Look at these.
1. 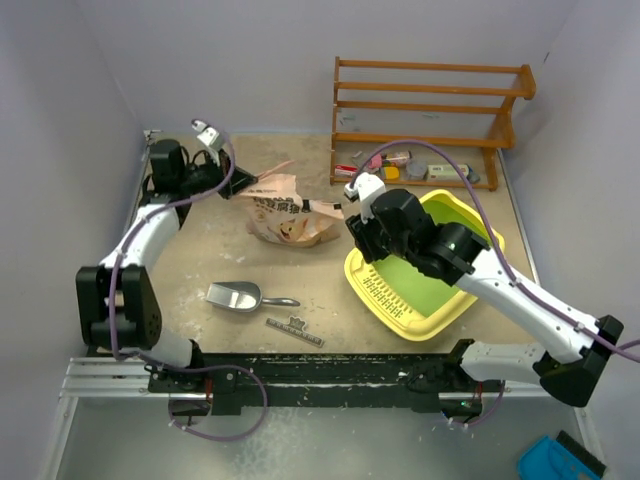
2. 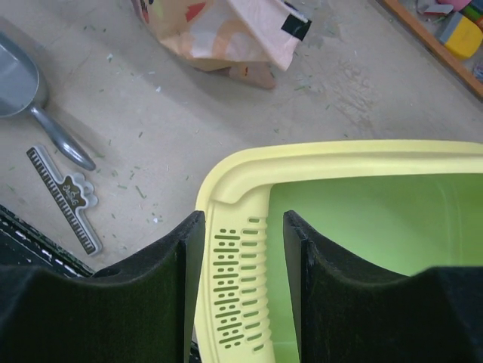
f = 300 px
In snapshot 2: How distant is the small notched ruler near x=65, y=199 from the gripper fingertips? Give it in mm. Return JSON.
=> {"result_mm": 300}
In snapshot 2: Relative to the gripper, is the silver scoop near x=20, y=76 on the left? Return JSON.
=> {"result": true}
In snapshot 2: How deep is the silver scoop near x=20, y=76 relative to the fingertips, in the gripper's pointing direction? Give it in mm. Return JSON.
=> {"result_mm": 239}
